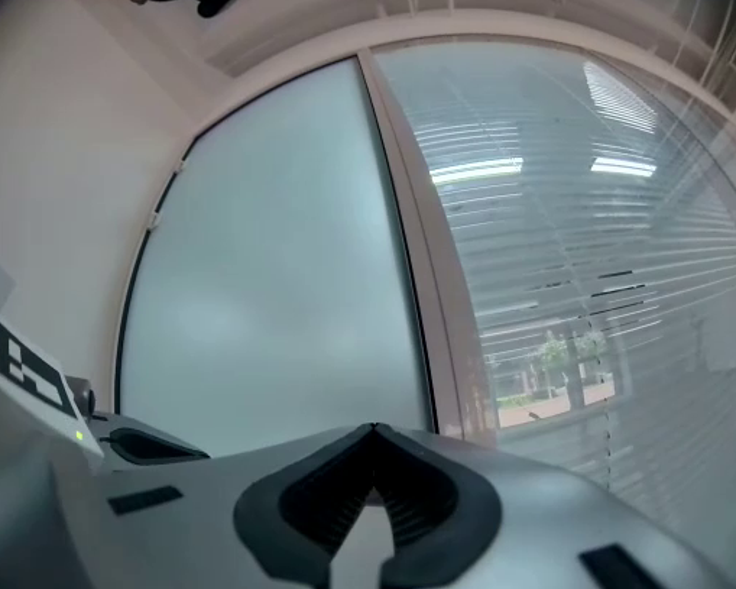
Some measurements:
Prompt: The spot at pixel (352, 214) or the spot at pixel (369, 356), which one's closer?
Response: the spot at pixel (369, 356)

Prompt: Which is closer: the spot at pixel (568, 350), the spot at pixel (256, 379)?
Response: the spot at pixel (568, 350)

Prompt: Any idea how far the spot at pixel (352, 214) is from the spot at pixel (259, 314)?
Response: about 22.5 cm

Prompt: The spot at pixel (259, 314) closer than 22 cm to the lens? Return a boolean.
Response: false

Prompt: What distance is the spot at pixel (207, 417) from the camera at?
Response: about 31.0 cm

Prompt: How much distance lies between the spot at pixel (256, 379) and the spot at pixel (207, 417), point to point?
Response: about 14.6 cm

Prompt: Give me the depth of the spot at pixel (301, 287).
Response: about 33.7 cm

